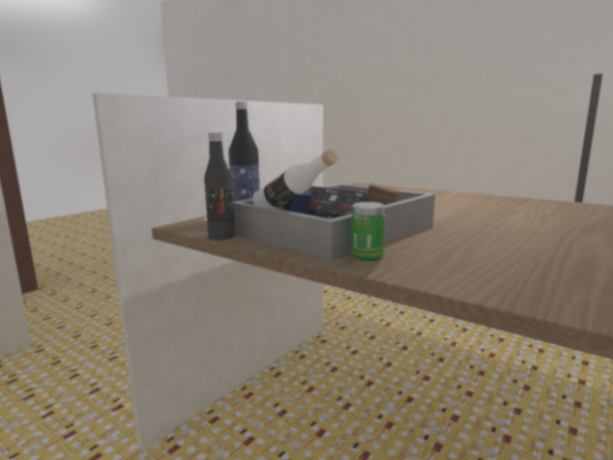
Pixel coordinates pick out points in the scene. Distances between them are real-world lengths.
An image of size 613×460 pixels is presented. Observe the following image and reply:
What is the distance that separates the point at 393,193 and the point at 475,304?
42.9cm

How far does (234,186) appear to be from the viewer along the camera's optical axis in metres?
1.03

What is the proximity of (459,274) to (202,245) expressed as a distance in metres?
0.54

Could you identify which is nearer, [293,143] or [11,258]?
[293,143]

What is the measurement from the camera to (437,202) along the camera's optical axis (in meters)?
1.33

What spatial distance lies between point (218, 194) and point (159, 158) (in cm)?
42.2

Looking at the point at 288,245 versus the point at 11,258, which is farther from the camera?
the point at 11,258

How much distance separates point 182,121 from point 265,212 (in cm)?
56.1

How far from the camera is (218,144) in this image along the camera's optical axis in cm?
88.4

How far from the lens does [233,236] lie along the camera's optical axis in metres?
0.94

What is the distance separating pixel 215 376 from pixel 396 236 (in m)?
0.95

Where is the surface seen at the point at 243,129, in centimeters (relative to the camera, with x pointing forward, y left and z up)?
(101.5, 15.4, 24.7)

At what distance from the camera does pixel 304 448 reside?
131.0 cm

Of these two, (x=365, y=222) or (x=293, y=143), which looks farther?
(x=293, y=143)

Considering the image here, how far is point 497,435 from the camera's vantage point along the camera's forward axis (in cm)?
135.9

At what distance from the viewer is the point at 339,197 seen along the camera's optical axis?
961mm

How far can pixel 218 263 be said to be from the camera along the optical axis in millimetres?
1456

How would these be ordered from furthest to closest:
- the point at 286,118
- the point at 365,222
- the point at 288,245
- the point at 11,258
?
the point at 11,258, the point at 286,118, the point at 288,245, the point at 365,222

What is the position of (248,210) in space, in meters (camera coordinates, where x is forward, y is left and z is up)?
(0.913, 0.126, 0.044)

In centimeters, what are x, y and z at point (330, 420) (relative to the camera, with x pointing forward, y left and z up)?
(143.3, -8.2, -65.8)

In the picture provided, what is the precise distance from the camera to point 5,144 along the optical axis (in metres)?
2.37

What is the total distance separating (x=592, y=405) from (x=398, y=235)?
117.3cm

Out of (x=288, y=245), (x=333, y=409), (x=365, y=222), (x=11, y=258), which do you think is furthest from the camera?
(x=11, y=258)
